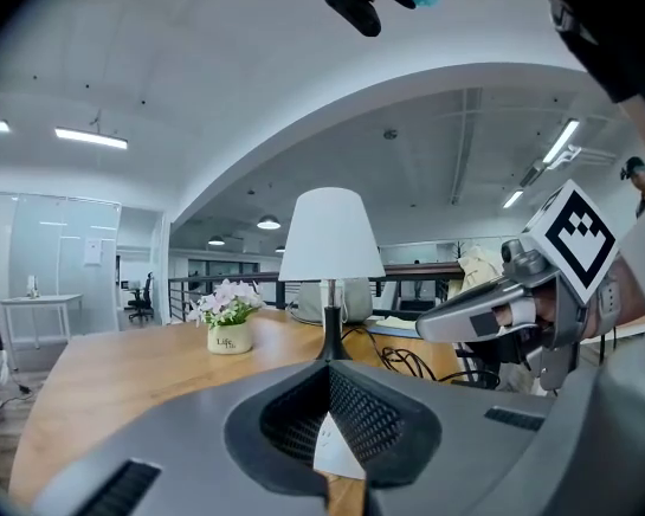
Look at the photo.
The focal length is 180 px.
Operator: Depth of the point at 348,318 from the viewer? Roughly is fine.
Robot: 0.6 m or so.
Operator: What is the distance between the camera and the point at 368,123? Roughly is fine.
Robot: Somewhere near 2.4 m.
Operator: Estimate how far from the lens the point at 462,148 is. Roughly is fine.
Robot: The camera is 2.6 m from the point at 462,148.
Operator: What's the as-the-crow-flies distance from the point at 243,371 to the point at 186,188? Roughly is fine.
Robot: Roughly 3.9 m in a straight line.
